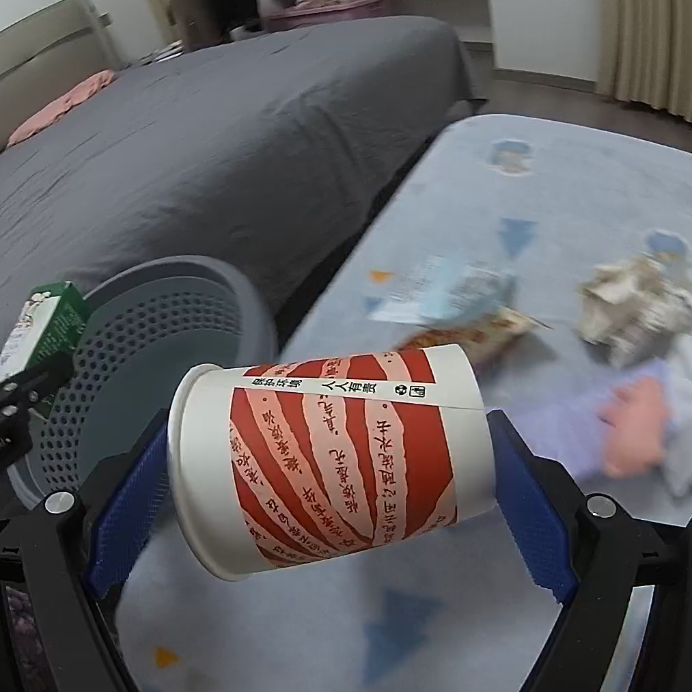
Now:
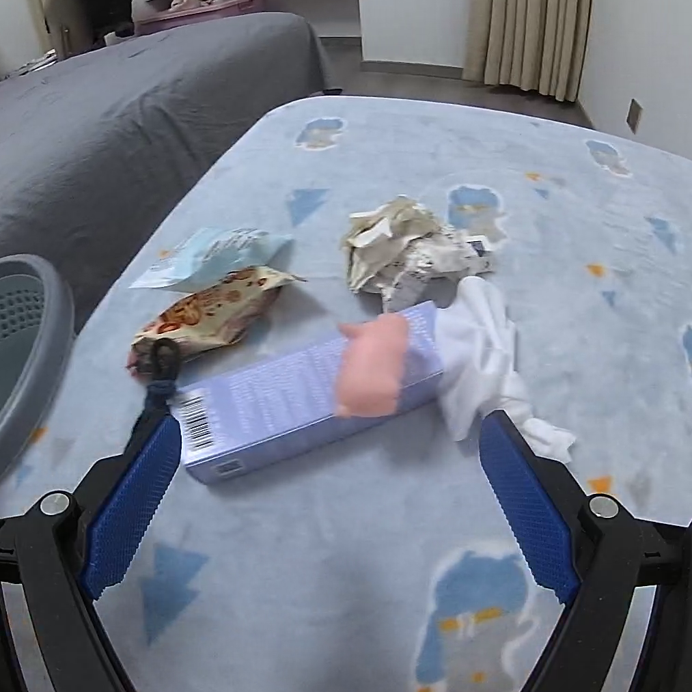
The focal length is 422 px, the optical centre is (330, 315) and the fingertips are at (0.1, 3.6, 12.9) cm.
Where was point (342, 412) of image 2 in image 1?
[610, 471]
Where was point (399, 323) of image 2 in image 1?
[657, 386]
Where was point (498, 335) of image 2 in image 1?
out of view
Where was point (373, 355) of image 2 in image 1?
[644, 418]
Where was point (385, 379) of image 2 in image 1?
[652, 441]
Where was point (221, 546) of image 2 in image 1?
[458, 592]
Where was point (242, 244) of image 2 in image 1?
[487, 282]
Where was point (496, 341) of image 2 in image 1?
out of view
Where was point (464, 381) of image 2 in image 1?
[689, 440]
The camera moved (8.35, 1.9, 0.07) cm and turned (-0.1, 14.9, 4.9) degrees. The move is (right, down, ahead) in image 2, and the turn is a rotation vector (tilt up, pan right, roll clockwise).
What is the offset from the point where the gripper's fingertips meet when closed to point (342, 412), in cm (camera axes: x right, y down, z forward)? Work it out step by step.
In image 1: (610, 471)
Lens distortion: too large to triangulate
Depth ≈ 17.5 cm
Right of the camera = (x - centre x) · depth / focal length = (342 - 330) · 17.5 / 422 = 0.5 cm
Down from the camera = (y - centre y) · depth / focal length = (412 - 315) · 17.5 / 422 = 4.0 cm
From the fingertips = (right, down, depth) - fingertips = (0.5, 4.0, 17.5) - (0.1, 3.6, 12.9) = (0.4, 0.4, 4.6) cm
Would closing now pinch that exact spot? no
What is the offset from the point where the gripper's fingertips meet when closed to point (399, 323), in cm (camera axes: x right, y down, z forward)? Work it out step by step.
In image 1: (657, 386)
Lens distortion: too large to triangulate
Depth ≈ 18.6 cm
Right of the camera = (x - centre x) · depth / focal length = (399 - 330) · 18.6 / 422 = 3.0 cm
Down from the camera = (y - centre y) · depth / focal length = (323 - 315) · 18.6 / 422 = 0.4 cm
From the fingertips = (right, down, depth) - fingertips = (3.0, 0.4, 18.6) - (0.1, 3.6, 12.9) = (2.9, -3.2, 5.7) cm
Would closing now pinch that exact spot? no
